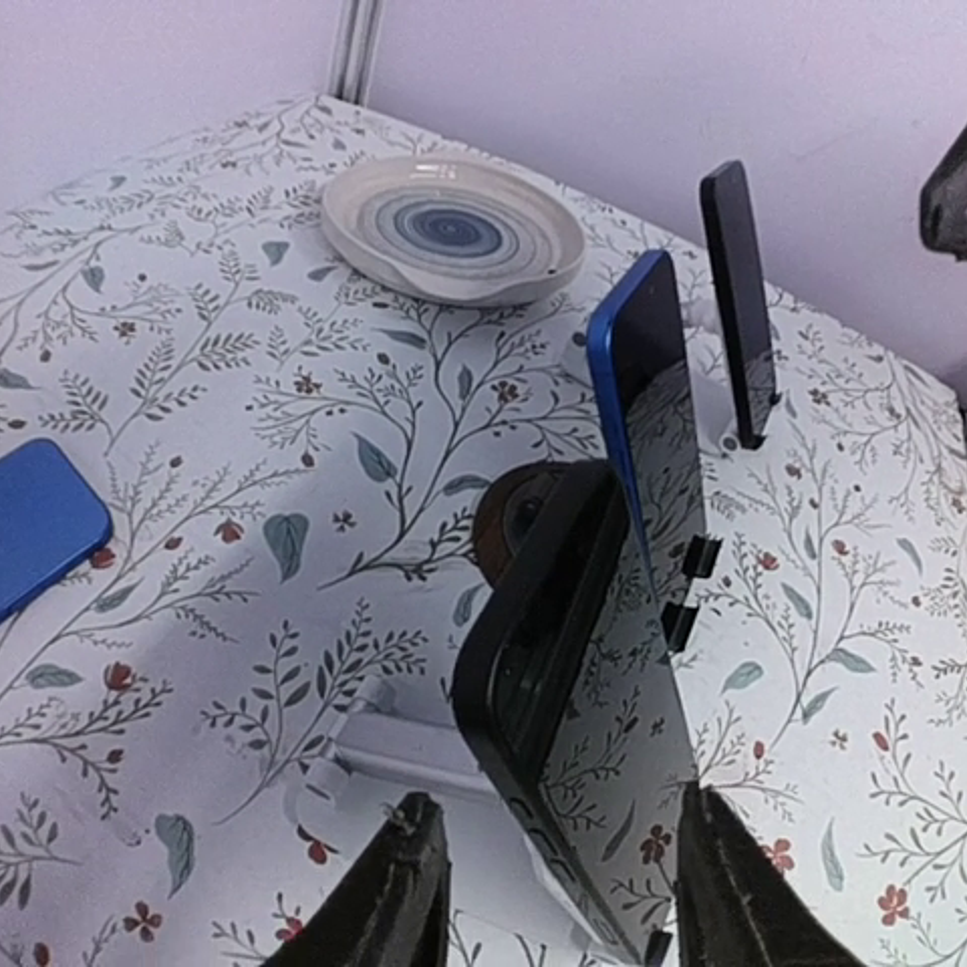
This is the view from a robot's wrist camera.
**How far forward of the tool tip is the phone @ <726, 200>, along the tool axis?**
About 27.1 cm along the axis.

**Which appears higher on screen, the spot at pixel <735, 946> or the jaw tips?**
The jaw tips are higher in the photo.

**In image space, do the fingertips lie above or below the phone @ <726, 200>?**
In the picture, the fingertips are below the phone @ <726, 200>.

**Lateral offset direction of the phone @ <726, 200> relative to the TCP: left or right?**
Right for the phone @ <726, 200>.

